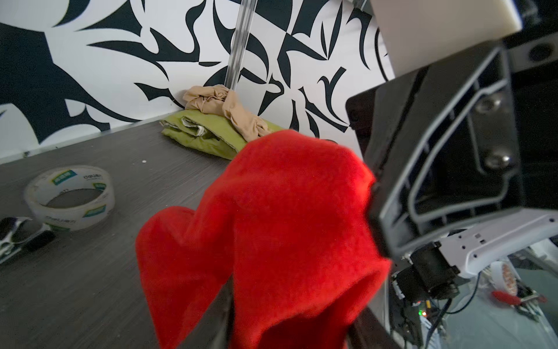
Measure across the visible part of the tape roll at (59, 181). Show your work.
True span ≈ 9.7 cm
Edge pixels: (62, 167), (77, 229)
Span in pixels = sqrt((77 - 62)^2 + (229 - 167)^2) = 64 px
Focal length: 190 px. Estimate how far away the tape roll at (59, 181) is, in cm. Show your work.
Depth = focal length * true span / span in pixels = 190 * 9.7 / 64 = 28.8 cm
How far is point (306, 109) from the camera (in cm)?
74.4
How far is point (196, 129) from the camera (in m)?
0.514
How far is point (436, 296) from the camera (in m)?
0.379
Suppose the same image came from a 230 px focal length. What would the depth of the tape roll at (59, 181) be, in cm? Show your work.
Depth = focal length * true span / span in pixels = 230 * 9.7 / 64 = 34.9 cm
